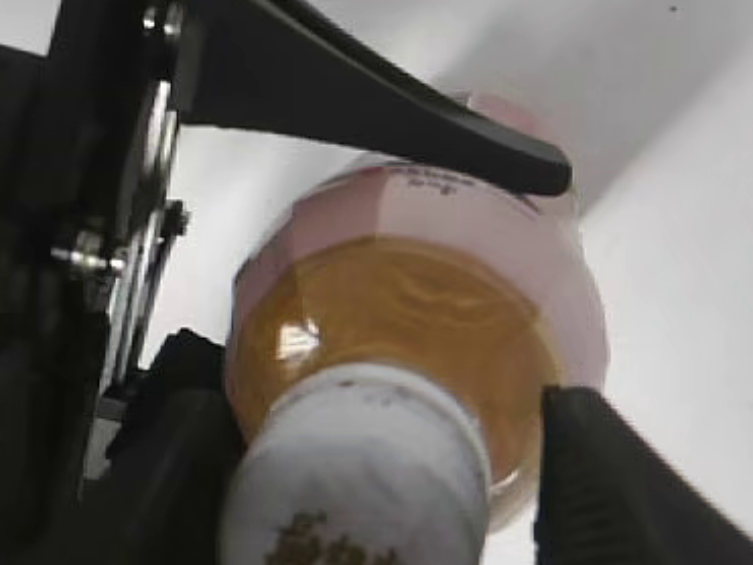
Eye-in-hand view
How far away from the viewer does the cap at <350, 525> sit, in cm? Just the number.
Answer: 9.6
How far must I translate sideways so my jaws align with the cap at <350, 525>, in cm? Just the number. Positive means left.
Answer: 0.4
